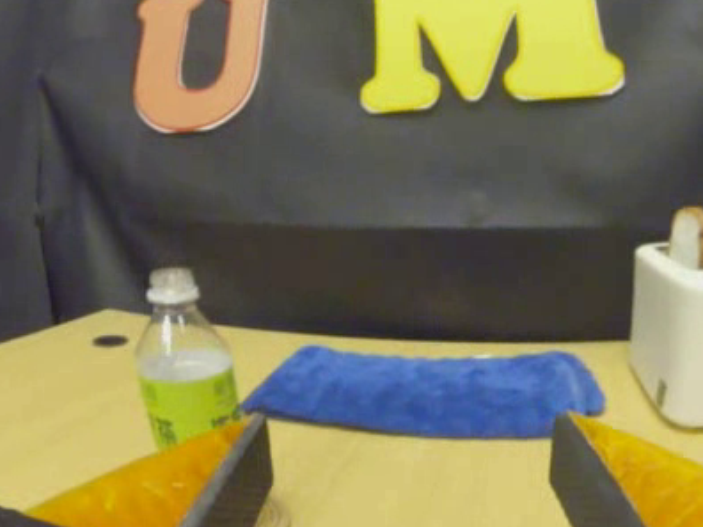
Please tell me the depth of the blue cloth near x=426, y=391 as seen from the camera.

roughly 616 mm

How far from the camera would you say the surface at x=455, y=18 is?

roughly 701 mm

Give me the depth of the surface at x=473, y=151.

roughly 722 mm

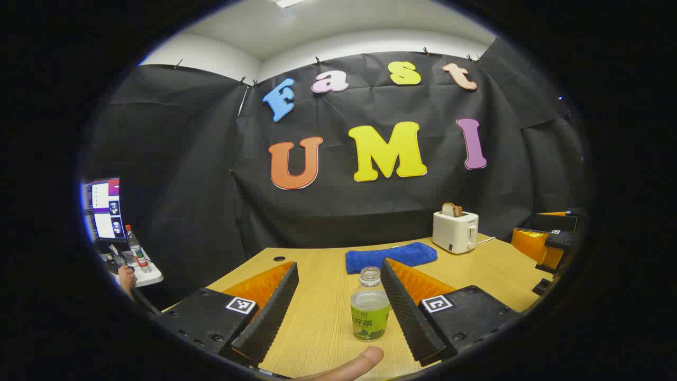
Please tell me the depth of the surface at x=378, y=184 as seen from the camera.

roughly 664 mm

How far from the camera would you say the surface at x=232, y=177 is?

roughly 769 mm

Give me the depth of the surface at x=213, y=182.

roughly 668 mm

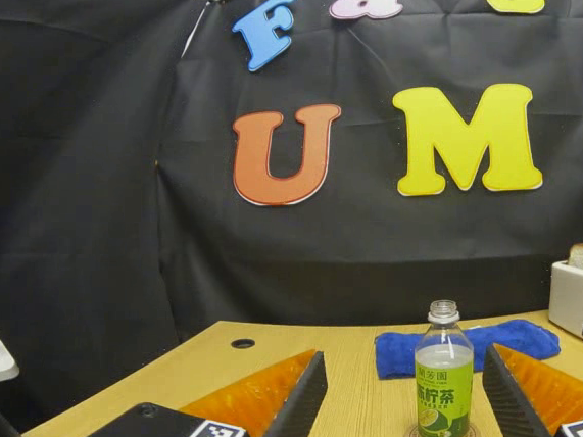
Please tell me the depth of the surface at x=399, y=416 as seen from the camera.

roughly 316 mm

How far from the camera would you say the surface at x=555, y=398 is?

roughly 67 mm

Give me the depth of the surface at x=395, y=222.

roughly 626 mm

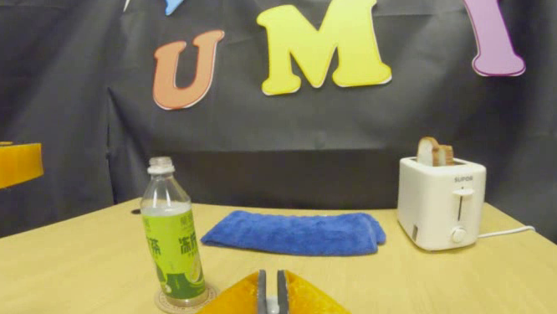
Please tell me the depth of the surface at x=334, y=234 as seen from the camera.

roughly 525 mm

How far from the camera would you say the surface at x=459, y=45 is?

roughly 505 mm

Give me the depth of the surface at x=230, y=271.

roughly 416 mm

